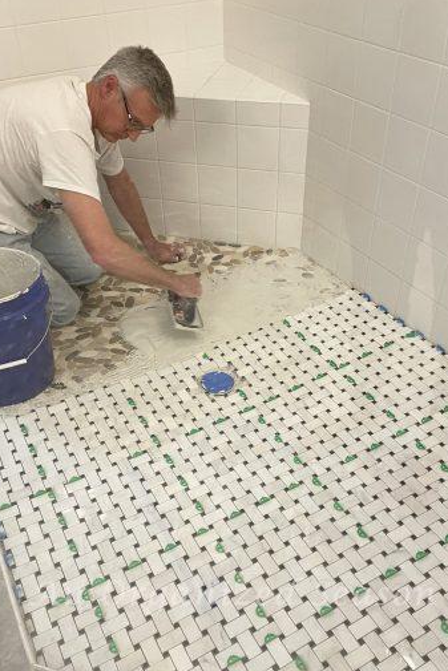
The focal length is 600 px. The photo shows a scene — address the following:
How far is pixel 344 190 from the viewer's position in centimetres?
216

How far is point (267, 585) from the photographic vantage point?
1349 mm

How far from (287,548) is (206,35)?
212cm

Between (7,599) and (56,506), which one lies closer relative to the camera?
(7,599)

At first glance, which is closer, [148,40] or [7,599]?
[7,599]

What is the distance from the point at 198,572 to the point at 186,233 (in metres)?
1.64

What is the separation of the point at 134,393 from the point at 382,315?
927 millimetres

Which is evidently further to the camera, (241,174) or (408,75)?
(241,174)

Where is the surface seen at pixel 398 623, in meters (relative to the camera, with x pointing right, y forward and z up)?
(0.38, 1.28, -0.62)

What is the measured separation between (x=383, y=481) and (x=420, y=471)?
0.36ft

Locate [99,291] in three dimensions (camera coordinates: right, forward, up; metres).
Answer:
(-0.49, 2.34, 0.17)

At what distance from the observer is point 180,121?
2370mm

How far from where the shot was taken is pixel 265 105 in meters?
2.24

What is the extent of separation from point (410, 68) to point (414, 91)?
62mm

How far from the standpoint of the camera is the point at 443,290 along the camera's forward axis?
1894 mm

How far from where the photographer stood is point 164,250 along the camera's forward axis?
231 centimetres

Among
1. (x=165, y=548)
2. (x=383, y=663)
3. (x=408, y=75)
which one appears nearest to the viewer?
(x=383, y=663)

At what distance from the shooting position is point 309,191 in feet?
7.76

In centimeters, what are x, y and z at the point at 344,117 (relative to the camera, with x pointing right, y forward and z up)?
(41, 204, 74)

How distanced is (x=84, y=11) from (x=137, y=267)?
1.17m

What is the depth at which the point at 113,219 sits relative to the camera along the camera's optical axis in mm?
2677

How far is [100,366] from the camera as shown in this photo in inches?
78.0

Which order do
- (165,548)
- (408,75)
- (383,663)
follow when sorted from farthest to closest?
(408,75)
(165,548)
(383,663)
